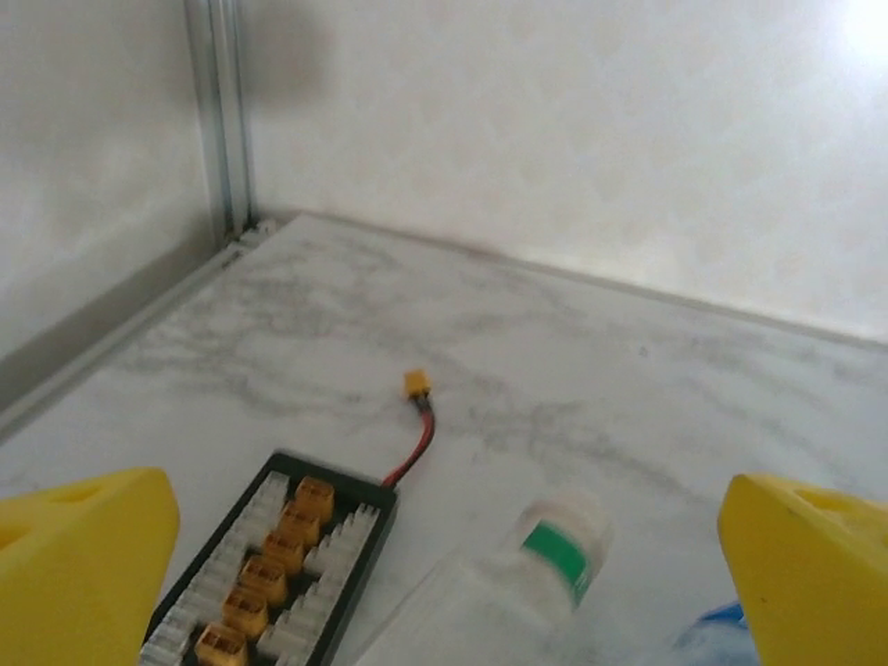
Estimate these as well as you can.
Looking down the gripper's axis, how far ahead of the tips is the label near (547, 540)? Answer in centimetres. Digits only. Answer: 8.2
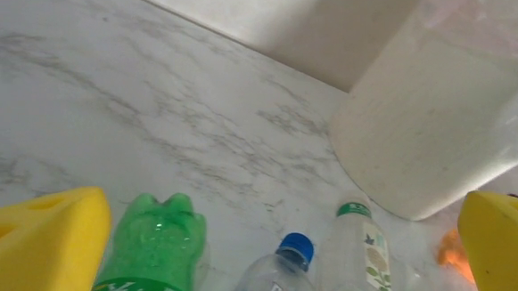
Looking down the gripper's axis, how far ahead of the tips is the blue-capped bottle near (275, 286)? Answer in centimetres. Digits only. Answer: 7.8
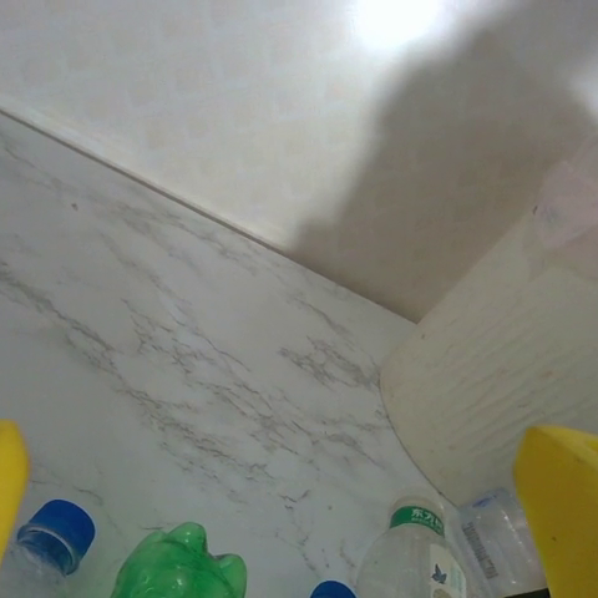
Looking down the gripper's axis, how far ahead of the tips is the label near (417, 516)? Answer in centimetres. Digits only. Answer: 16.3
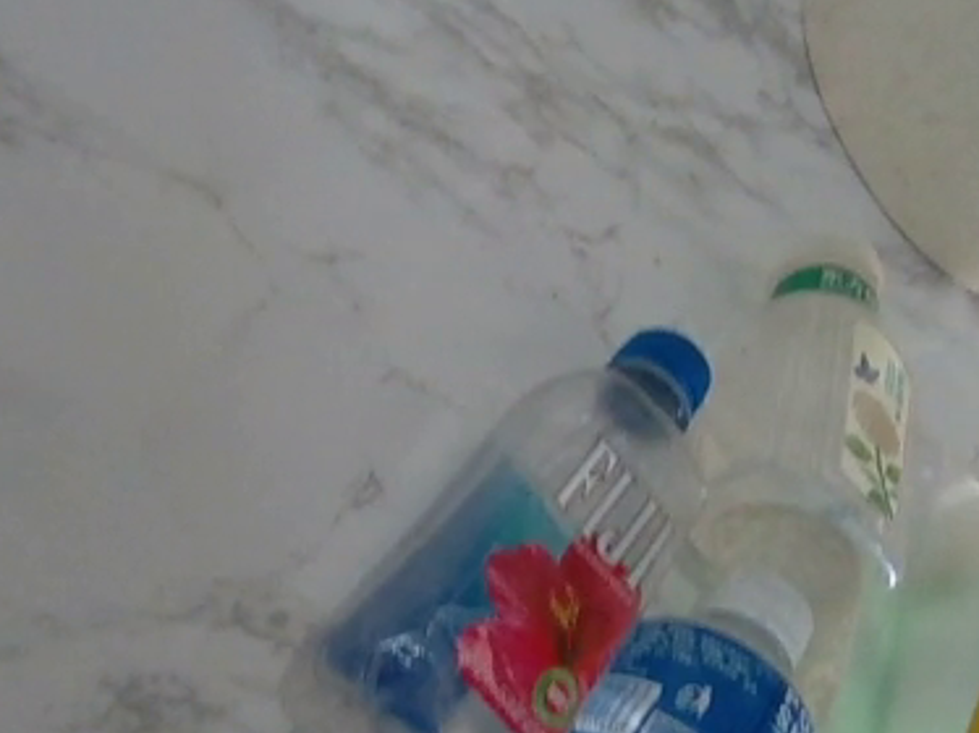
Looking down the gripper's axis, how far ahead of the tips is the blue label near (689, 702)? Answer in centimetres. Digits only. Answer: 11.0
